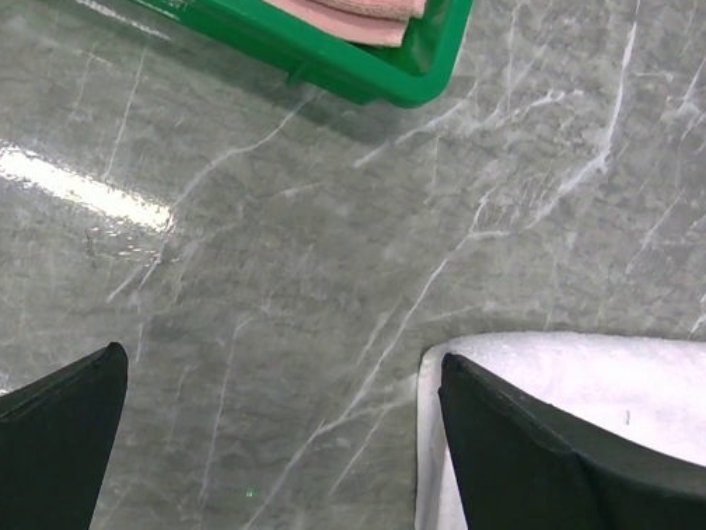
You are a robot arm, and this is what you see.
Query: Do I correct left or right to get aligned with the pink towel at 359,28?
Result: Right.
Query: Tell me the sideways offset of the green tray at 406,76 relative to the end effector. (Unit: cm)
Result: Right: 5.0 cm.
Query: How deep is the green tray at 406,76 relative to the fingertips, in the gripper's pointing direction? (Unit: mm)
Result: 152 mm.
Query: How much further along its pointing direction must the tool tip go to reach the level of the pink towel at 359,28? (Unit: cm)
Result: 20.1 cm.
